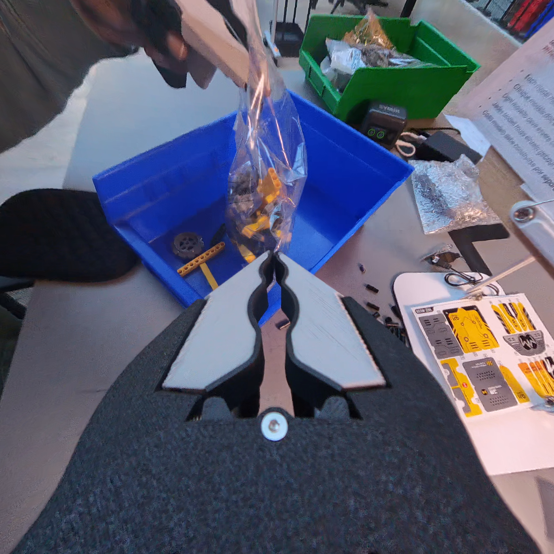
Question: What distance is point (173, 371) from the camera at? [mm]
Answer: Roughly 67 mm.

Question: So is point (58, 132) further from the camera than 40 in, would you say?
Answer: Yes.

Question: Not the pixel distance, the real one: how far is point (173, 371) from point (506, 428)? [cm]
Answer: Roughly 36.2 cm.

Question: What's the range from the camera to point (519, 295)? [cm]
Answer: Roughly 33.6 cm.

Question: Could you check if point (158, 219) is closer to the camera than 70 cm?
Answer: Yes.

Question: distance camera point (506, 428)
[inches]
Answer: Roughly 9.9 in.

